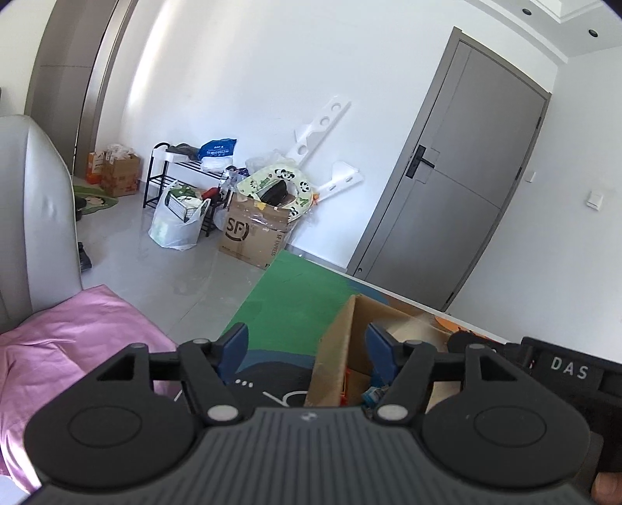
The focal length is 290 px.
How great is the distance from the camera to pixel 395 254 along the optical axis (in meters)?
1.98

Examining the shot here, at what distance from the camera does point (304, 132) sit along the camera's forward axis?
5.369 ft

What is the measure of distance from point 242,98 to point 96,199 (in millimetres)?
1331

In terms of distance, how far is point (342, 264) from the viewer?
6.785ft

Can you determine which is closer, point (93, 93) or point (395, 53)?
point (395, 53)

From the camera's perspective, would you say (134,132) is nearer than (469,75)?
No

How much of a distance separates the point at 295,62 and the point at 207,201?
1.06 m

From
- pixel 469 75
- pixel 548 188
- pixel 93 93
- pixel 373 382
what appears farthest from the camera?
pixel 93 93

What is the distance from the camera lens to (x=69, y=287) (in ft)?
1.67

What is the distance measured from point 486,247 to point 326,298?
6.029ft

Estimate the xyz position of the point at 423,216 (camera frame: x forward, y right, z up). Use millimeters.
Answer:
(1837, 783, 294)

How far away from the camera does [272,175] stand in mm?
1537

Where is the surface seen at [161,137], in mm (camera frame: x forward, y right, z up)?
(1894, -1129, 951)

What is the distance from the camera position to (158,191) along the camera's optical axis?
1.98 meters

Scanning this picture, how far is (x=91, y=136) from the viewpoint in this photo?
1.75 meters

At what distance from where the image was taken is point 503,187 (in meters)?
1.64

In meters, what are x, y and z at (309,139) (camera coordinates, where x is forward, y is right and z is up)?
(1.661, 0.010, 0.734)

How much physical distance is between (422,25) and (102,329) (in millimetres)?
2218

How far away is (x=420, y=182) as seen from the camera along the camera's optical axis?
69.00 inches

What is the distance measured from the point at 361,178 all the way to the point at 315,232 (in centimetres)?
50.3

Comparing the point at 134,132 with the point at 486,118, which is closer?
the point at 486,118

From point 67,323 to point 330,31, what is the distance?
200.0cm

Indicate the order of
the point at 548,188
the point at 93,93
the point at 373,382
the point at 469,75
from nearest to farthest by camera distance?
1. the point at 373,382
2. the point at 548,188
3. the point at 469,75
4. the point at 93,93
